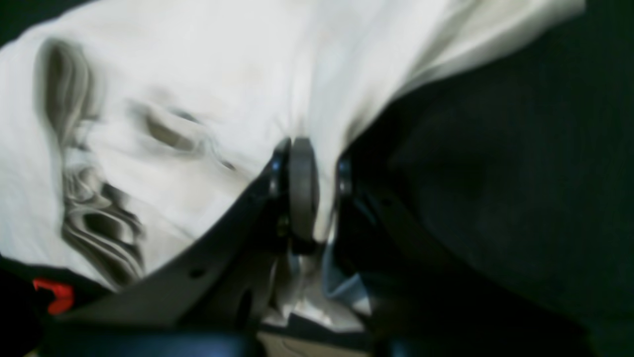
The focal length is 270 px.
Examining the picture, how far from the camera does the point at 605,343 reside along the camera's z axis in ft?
0.470

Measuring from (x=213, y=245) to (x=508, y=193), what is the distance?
0.141 m

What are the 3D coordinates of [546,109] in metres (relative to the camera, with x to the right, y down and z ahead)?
(0.105, -0.032, 0.124)

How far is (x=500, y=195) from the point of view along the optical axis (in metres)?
0.138

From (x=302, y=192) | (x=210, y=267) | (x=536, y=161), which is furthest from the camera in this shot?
(x=536, y=161)

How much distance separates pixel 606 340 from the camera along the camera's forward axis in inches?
5.61

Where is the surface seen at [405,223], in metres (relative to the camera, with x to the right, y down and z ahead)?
(0.024, 0.012, 0.073)

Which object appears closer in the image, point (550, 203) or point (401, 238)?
point (401, 238)

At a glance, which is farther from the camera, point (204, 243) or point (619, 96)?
point (619, 96)

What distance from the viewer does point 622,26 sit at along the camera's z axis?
0.110 meters

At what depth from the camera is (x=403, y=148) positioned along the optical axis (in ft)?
0.447

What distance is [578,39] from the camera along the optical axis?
0.378 ft

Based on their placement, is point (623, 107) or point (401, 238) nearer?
point (401, 238)

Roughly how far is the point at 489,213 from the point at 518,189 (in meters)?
0.018

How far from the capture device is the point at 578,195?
0.422 feet

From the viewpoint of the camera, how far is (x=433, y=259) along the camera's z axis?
6.1cm

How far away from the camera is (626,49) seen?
111mm

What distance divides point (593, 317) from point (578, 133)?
99 millimetres

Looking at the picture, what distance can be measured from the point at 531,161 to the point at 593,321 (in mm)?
95

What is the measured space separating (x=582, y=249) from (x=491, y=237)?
4.2 cm

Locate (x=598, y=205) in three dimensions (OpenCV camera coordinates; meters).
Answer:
(0.133, 0.012, 0.127)

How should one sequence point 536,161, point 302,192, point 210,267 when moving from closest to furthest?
point 210,267 → point 302,192 → point 536,161

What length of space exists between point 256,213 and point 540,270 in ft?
0.506
